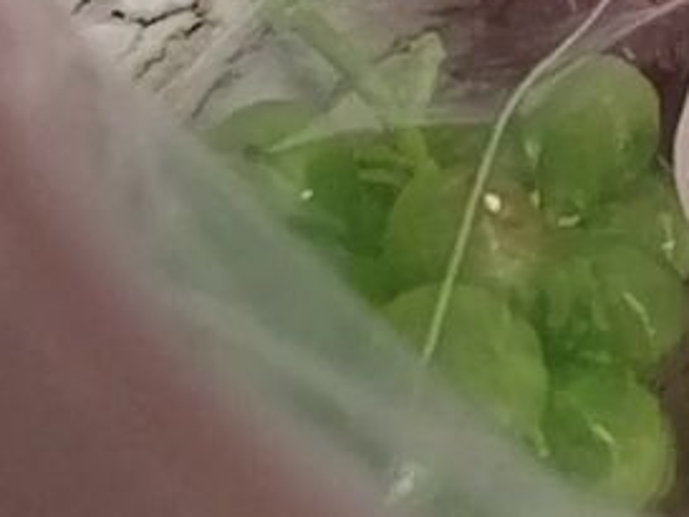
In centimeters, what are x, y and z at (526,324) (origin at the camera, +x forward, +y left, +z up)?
(9.3, -2.0, -0.7)

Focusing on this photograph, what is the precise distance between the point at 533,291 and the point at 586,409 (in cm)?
1.5

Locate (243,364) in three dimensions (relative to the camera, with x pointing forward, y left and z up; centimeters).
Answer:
(10.5, 1.3, -1.3)

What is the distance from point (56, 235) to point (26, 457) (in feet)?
0.092

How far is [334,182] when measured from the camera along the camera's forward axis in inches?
4.10

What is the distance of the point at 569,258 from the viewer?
9.2 centimetres

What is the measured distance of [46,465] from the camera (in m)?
0.101

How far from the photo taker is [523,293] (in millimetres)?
93

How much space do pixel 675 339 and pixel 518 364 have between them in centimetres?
1.8

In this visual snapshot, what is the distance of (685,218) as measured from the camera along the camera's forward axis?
0.290ft

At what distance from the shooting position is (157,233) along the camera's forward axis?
10.8 cm

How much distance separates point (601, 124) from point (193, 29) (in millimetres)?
61

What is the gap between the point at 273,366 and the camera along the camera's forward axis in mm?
104

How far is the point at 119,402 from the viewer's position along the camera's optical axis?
103 millimetres

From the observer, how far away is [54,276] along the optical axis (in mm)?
105

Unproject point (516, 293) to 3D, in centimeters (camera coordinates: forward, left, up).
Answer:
(9.3, -1.9, -0.4)

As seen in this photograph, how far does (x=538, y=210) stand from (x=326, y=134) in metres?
0.030
